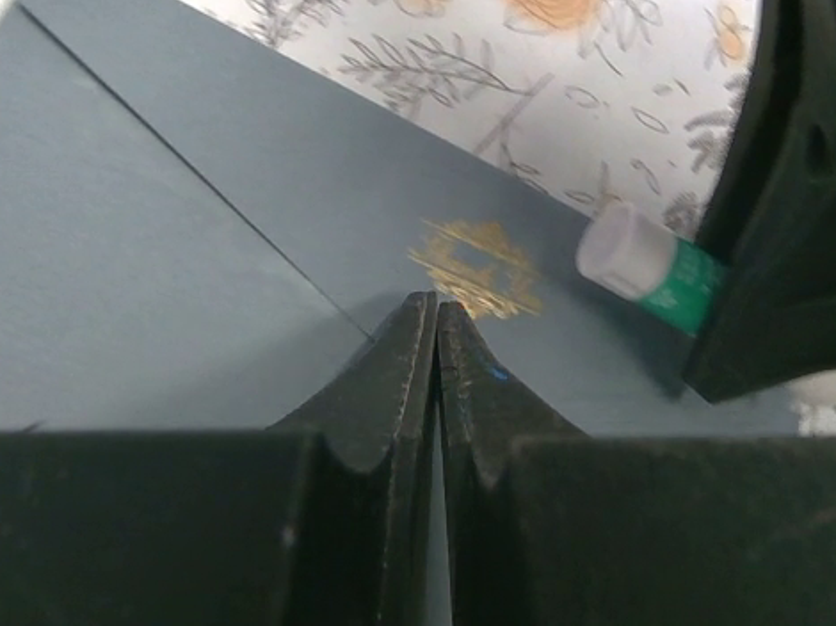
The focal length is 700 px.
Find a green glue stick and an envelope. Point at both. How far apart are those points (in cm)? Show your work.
Green glue stick: pixel (628, 255), depth: about 15.2 cm
Envelope: pixel (155, 224), depth: about 13.3 cm
Gap across the image: about 9.6 cm
Depth gap = 15.2 - 13.3 = 1.9 cm
Straight-line distance = sqrt(gap across the image^2 + depth gap^2) = sqrt(9.6^2 + 1.9^2) = 9.8 cm
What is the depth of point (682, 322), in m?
0.16
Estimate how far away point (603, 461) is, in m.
0.03
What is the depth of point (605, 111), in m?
0.20
